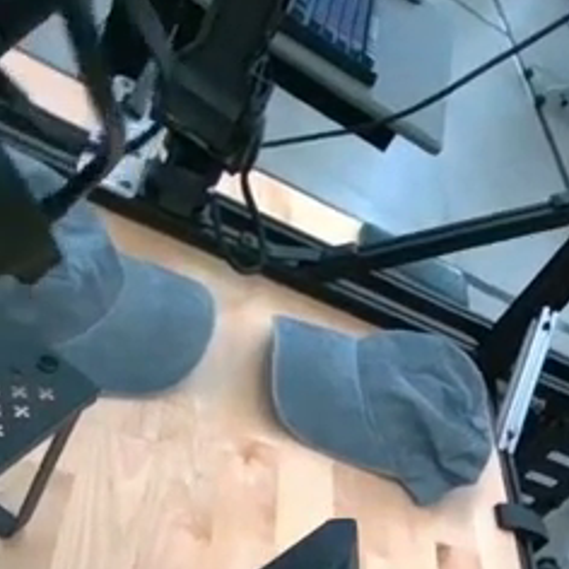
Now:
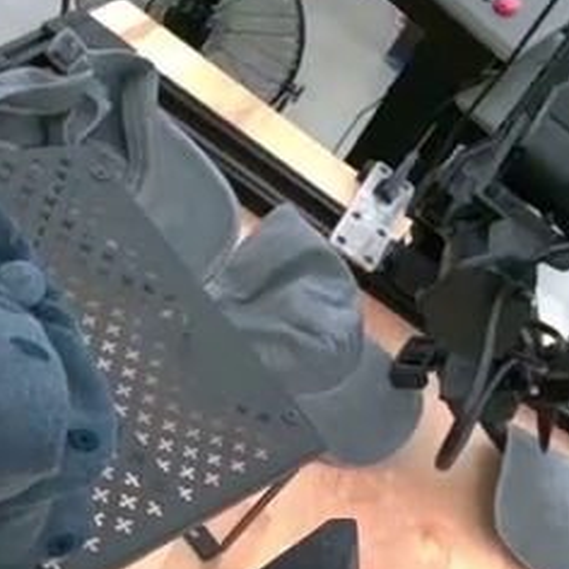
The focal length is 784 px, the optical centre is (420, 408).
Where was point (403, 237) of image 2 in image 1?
[159, 153]
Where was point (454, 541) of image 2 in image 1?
[278, 456]
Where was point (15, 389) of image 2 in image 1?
out of view
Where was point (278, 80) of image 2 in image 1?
hidden
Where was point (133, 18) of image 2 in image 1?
out of view
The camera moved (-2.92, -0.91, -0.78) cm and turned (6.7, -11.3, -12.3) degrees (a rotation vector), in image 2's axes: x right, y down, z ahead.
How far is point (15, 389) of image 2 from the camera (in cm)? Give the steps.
Same point in image 1: out of view, so can't triangulate
Depth by eye ≈ 17.6 cm
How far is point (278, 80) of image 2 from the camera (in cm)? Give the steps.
Same point in image 1: hidden, so can't triangulate
Depth by eye ≈ 203.7 cm
